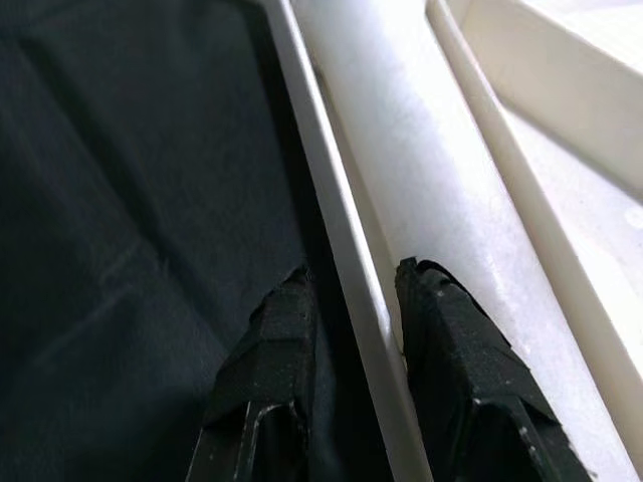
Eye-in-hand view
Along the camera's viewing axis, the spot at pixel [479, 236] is 10 centimetres out.
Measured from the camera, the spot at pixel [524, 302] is 10 centimetres away.
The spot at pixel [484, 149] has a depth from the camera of 12 centimetres.
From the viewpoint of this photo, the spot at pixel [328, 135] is 12 centimetres away.
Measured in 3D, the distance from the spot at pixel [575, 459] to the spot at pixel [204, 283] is 10 centimetres.
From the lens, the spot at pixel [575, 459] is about 5 centimetres away.
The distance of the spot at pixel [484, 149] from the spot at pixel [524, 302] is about 5 centimetres.
